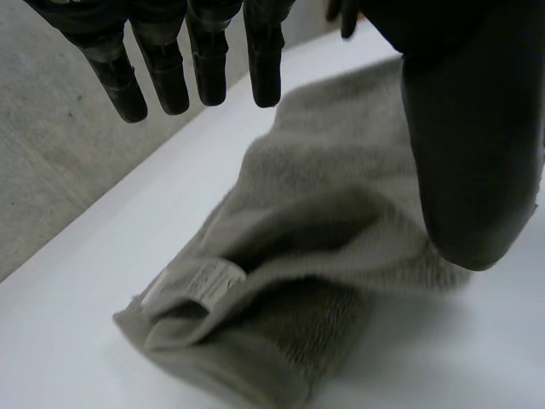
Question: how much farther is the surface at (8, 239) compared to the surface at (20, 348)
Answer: 8.6 inches

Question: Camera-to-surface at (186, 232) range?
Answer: 14.6 inches

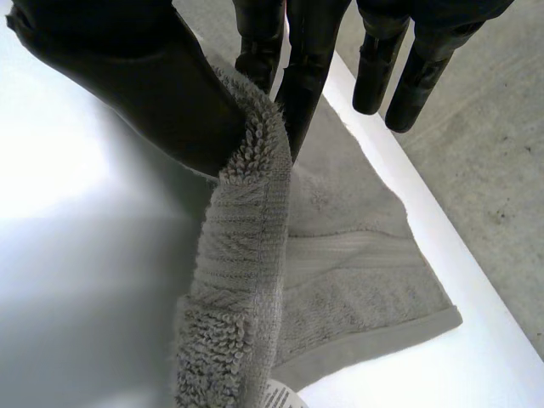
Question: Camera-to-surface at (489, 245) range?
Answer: 23.3 inches

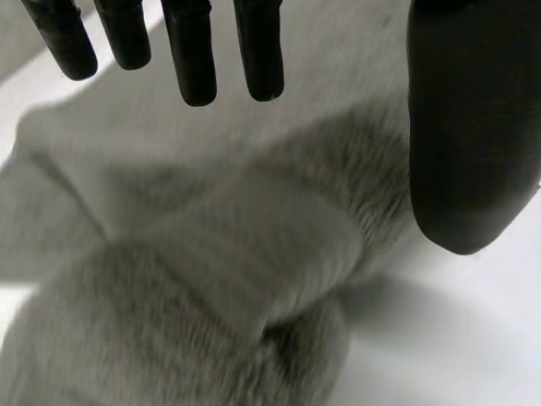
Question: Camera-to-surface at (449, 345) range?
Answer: 6.9 inches

